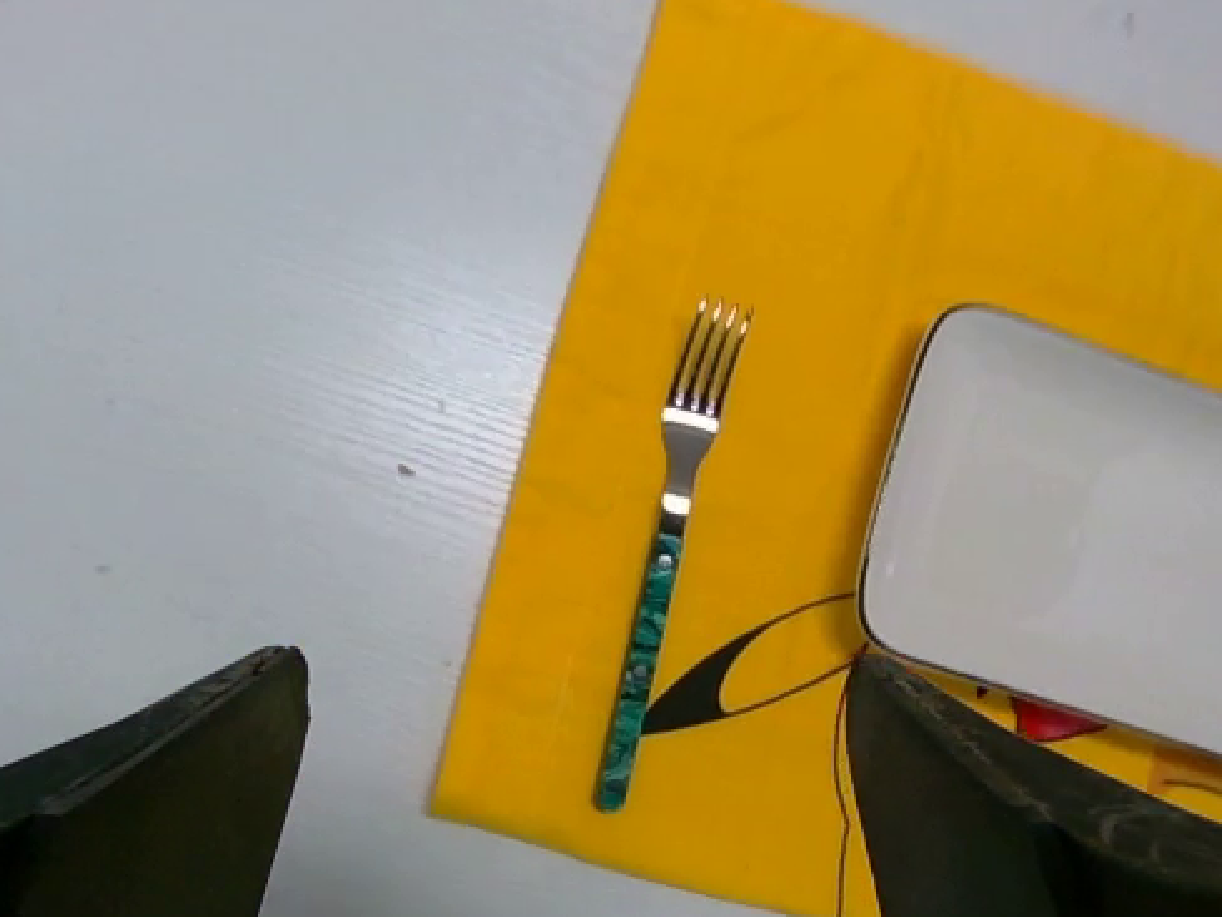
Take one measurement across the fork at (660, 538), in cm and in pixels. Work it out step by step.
Real size ~ 21.0 cm
Edge pixels: (596, 785), (723, 303)
Size in the image = sqrt((723 - 596)**2 + (785 - 303)**2) = 498 px
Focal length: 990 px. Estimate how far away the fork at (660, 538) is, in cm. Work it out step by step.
Depth = focal length * real size / size in the image = 990 * 21.0 / 498 = 41.7 cm
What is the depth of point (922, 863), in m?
0.11
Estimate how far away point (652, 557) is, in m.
0.41
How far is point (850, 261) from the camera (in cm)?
43.3
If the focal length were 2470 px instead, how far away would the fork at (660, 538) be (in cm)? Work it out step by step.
Depth = focal length * real size / size in the image = 2470 * 21.0 / 498 = 104.2 cm
